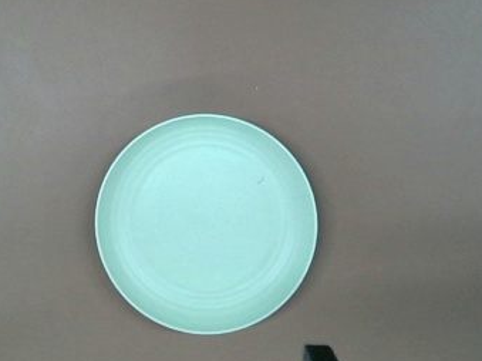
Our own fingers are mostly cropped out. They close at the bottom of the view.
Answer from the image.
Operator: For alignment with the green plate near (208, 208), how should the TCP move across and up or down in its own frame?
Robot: 0.043 m to the right; 0.045 m down.
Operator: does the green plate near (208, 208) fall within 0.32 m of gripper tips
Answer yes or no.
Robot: No.
